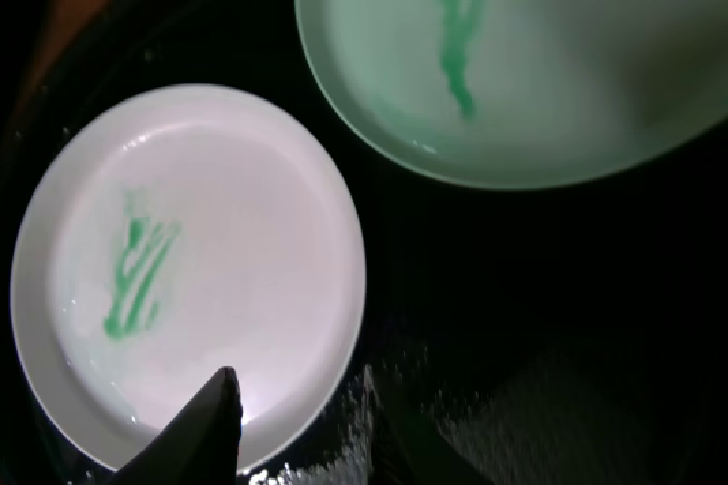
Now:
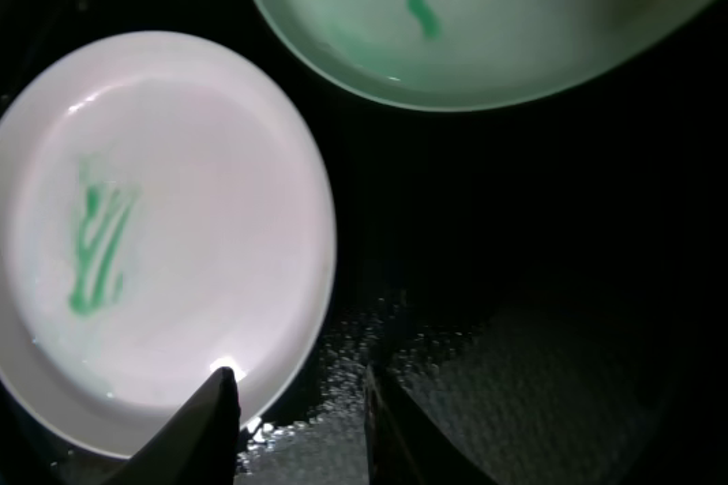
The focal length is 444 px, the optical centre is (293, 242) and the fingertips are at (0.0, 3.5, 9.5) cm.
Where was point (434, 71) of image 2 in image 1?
[469, 148]
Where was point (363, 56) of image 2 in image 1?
[404, 127]
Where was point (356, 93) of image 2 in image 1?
[395, 161]
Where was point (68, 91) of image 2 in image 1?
[124, 131]
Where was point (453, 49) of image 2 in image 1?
[488, 130]
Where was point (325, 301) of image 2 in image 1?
[350, 348]
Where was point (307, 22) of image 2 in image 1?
[354, 90]
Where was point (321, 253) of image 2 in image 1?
[350, 302]
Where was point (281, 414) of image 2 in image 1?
[299, 455]
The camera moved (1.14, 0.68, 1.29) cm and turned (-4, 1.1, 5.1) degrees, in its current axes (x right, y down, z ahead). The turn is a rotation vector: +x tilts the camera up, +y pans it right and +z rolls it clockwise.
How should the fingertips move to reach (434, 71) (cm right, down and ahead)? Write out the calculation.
Match in image 1: (469, 148)
Lens distortion: small
Without the rotation = (469, 148) rotated by (4, -1.1, -5.1) degrees = (452, 101)
Shift in y = 101 - 71 = 30 px
Pixels from centre = 101 - 242 = -141 px
Depth = (focal length * move down - pixels from centre * move ahead) / shift = (444 * 0.68 - (-141) * 1.29) / 30 = (301.92 - (-181.89)) / 30 = 483.81 / 30 = 16.1 cm
Right of the camera = (x - centre x) * depth / focal length = (434 - 293) * 16.1 / 444 = 5.1 cm
Down from the camera = (y - centre y) * depth / focal length = (71 - 242) * 16.1 / 444 = -6.2 cm
Offset = (right, down, depth) - fingertips = (5.1, -6.2, 16.1) - (0.0, 3.5, 9.5) = (5.1, -9.7, 6.6) cm
Between the fingers? no
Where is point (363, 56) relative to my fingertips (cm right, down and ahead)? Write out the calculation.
Match in image 1: (404, 127)
Lens distortion: small
Without the rotation = (404, 127) rotated by (4, -1.1, -5.1) degrees = (385, 85)
Shift in y = 85 - 56 = 29 px
Pixels from centre = 85 - 242 = -157 px
Depth = (focal length * move down - pixels from centre * move ahead) / shift = (444 * 0.68 - (-157) * 1.29) / 29 = (301.92 - (-202.53)) / 29 = 504.45 / 29 = 17.4 cm
Right of the camera = (x - centre x) * depth / focal length = (363 - 293) * 17.4 / 444 = 2.7 cm
Down from the camera = (y - centre y) * depth / focal length = (56 - 242) * 17.4 / 444 = -7.3 cm
Offset = (right, down, depth) - fingertips = (2.7, -7.3, 17.4) - (0.0, 3.5, 9.5) = (2.7, -10.8, 7.9) cm
Between the fingers? no
